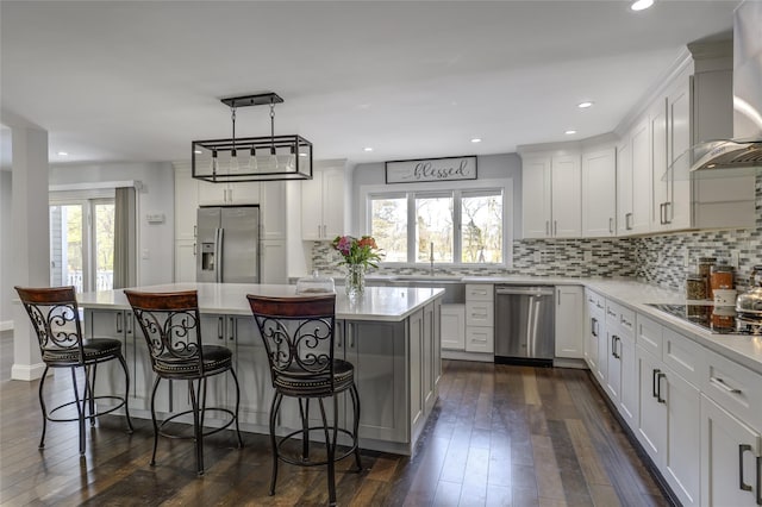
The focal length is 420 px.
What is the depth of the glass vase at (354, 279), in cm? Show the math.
Endpoints: (356, 264), (354, 298)
Actual size ≈ 25.6 cm
Size in pixels = sqrt((356 - 354)^2 + (298 - 264)^2) = 34 px
Depth = focal length * actual size / size in pixels = 420 * 25.6 / 34 = 316.2 cm
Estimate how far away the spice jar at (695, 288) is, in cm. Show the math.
Endpoints: (696, 274), (696, 300)
Actual size ≈ 18.0 cm
Size in pixels = 300 - 274 = 26 px
Depth = focal length * actual size / size in pixels = 420 * 18.0 / 26 = 290.8 cm
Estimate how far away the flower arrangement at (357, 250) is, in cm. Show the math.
Endpoints: (334, 250), (380, 250)
Actual size ≈ 33.6 cm
Size in pixels = 380 - 334 = 46 px
Depth = focal length * actual size / size in pixels = 420 * 33.6 / 46 = 306.8 cm
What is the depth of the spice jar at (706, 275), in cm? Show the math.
Endpoints: (710, 257), (704, 298)
Actual size ≈ 28.6 cm
Size in pixels = sqrt((710 - 704)^2 + (298 - 257)^2) = 41 px
Depth = focal length * actual size / size in pixels = 420 * 28.6 / 41 = 293.0 cm
